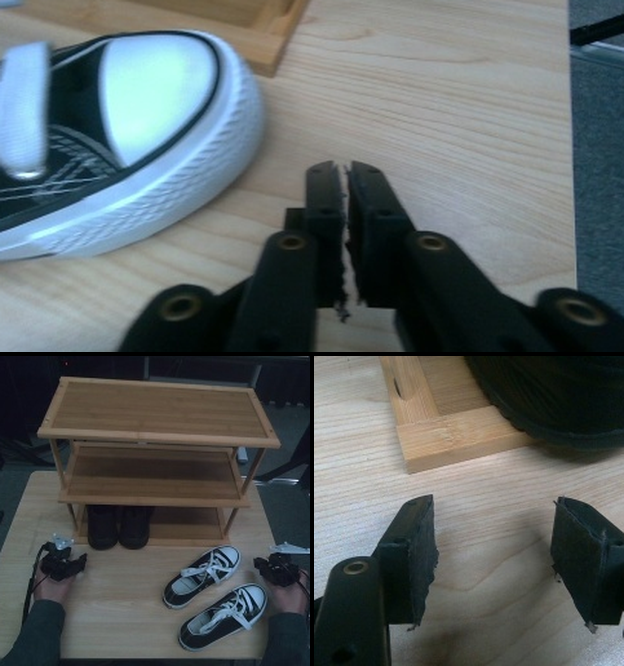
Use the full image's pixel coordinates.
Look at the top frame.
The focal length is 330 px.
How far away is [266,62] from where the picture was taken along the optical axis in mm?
165

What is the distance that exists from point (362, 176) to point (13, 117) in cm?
11.1

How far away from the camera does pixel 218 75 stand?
0.374 ft

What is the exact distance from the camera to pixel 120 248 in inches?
5.20

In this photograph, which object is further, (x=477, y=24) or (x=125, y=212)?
(x=477, y=24)

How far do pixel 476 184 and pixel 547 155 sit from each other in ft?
0.130

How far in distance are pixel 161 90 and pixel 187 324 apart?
8.1cm

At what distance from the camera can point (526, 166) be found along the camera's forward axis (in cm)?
15.2

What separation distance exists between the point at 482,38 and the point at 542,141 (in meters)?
0.068

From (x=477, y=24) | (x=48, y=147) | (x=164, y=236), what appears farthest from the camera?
(x=477, y=24)

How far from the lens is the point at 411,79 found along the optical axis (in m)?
0.173

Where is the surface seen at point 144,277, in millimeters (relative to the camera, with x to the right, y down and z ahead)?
(-65, 40, 128)

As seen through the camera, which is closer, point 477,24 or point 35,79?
point 35,79

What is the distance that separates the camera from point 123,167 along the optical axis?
10.3cm

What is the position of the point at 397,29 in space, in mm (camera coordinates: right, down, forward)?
(49, -83, 189)

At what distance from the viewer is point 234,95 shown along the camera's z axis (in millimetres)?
115

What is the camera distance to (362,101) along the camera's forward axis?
0.547 feet
